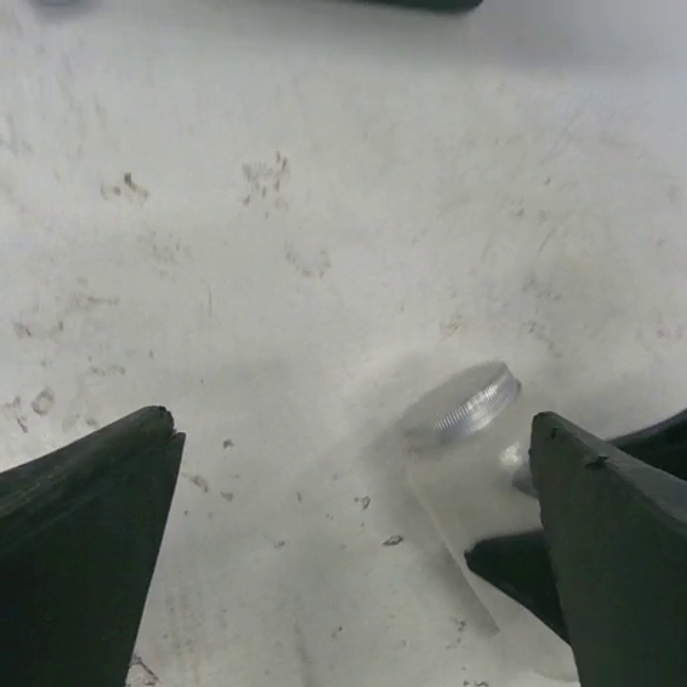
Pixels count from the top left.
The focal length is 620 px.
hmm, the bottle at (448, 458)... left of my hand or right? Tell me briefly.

Going by the photo, right.

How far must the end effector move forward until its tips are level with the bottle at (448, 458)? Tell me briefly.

3 inches ahead.

